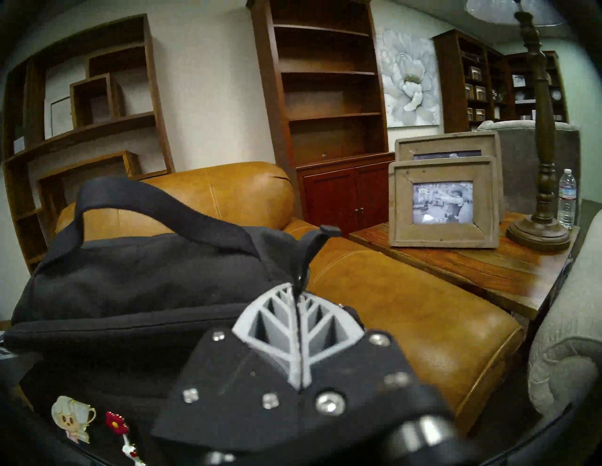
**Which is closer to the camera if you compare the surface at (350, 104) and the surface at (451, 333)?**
The surface at (451, 333).

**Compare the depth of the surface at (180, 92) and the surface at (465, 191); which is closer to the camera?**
The surface at (465, 191).

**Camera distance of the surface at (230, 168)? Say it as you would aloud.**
Seventy-nine centimetres.

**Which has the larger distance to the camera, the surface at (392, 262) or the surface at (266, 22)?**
The surface at (266, 22).

